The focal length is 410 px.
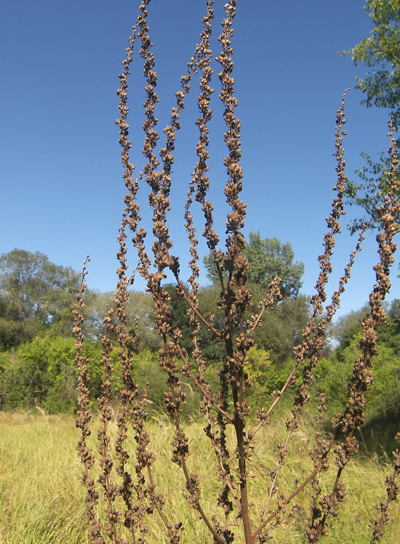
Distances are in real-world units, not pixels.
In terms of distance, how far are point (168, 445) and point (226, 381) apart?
6524 mm

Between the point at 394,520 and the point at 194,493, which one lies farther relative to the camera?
the point at 394,520

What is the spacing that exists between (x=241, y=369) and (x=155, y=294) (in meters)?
0.35

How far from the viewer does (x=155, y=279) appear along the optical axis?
1.25 metres

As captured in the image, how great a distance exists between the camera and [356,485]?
5750 mm

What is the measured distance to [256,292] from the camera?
829 inches

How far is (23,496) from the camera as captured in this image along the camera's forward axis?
4914 mm

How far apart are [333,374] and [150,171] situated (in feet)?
55.4

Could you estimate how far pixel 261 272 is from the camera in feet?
116

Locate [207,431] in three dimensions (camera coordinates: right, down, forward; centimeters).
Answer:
(2, 51, 132)

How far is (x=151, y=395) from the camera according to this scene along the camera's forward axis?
1430 cm

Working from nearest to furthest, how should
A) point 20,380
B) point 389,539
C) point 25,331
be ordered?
point 389,539 → point 20,380 → point 25,331

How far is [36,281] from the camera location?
1452 inches

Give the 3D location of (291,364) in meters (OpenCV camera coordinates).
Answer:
(4.21, 4.25, 18.88)

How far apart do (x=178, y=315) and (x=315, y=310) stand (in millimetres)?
4709

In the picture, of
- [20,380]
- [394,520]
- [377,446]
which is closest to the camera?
[394,520]

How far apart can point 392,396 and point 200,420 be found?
8139 mm

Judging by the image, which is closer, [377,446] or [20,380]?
[377,446]

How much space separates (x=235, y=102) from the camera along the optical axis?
4.41 feet

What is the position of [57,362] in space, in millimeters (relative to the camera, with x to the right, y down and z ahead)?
(-6938, 4397, 20458)

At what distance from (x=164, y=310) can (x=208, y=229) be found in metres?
0.29

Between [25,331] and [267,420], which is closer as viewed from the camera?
[267,420]

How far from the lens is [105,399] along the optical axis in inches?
71.4
